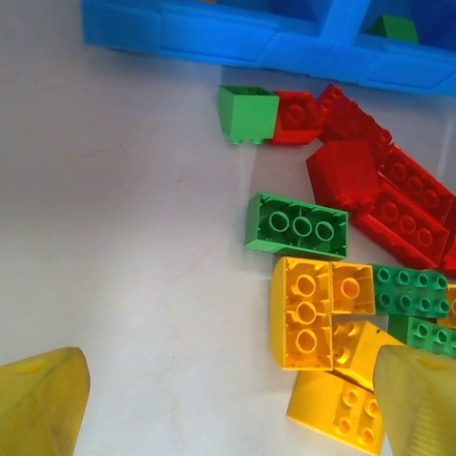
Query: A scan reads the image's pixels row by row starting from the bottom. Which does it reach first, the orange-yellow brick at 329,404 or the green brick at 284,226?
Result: the orange-yellow brick
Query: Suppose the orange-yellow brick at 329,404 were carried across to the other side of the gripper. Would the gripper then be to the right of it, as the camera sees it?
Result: yes
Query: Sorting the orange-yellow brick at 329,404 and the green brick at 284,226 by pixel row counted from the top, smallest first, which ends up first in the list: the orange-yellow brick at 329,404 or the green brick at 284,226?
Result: the green brick
